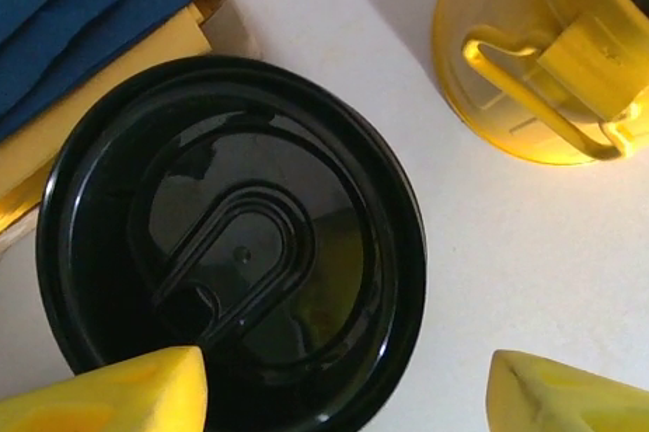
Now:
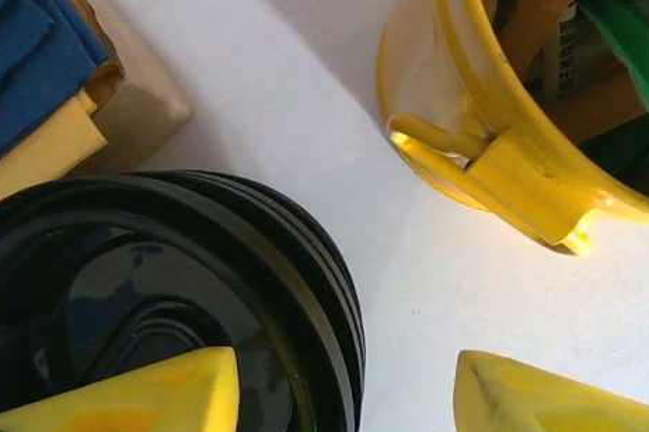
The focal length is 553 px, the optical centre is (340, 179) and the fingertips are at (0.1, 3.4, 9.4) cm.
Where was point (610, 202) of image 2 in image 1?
out of view
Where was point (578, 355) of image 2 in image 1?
[605, 297]
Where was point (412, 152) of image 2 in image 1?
[479, 68]
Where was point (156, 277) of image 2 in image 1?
[247, 164]
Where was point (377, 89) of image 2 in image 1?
[432, 41]
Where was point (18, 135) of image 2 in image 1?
[136, 37]
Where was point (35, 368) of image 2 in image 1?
[129, 247]
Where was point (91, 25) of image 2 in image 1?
out of view
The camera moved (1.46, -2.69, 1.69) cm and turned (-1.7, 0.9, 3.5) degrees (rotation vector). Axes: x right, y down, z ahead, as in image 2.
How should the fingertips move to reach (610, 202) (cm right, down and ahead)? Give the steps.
In image 1: out of view, so can't triangulate
Estimated depth ≈ 7.6 cm
Right of the camera = (x - centre x) * depth / focal length = (610 - 340) * 7.6 / 553 = 3.7 cm
Down from the camera = (y - centre y) * depth / focal length = (202 - 179) * 7.6 / 553 = 0.3 cm
Offset = (right, down, depth) - fingertips = (3.7, 0.3, 7.6) - (0.1, 3.4, 9.4) = (3.6, -3.1, -1.8) cm
Would closing now pinch that exact spot? no
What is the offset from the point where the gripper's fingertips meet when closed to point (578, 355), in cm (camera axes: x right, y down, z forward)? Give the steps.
In image 1: (605, 297)
Lens distortion: small
With the camera's turn undone = (605, 297) rotated by (1.7, -0.9, -3.5) degrees = (599, 263)
Parallax in y = 263 - 355 = -92 px
Pixels from centre = 263 - 179 = 84 px
Depth = (focal length * move down - pixels from centre * move ahead) / parallax = (553 * (-2.69) - 84 * 1.69) / (-92) = (-1487.57 - 141.96) / (-92) = -1629.53 / (-92) = 17.7 cm
Right of the camera = (x - centre x) * depth / focal length = (578 - 340) * 17.7 / 553 = 7.6 cm
Down from the camera = (y - centre y) * depth / focal length = (355 - 179) * 17.7 / 553 = 5.6 cm
Offset = (right, down, depth) - fingertips = (7.6, 5.6, 17.7) - (0.1, 3.4, 9.4) = (7.5, 2.2, 8.3) cm
Would closing now pinch that exact spot? no
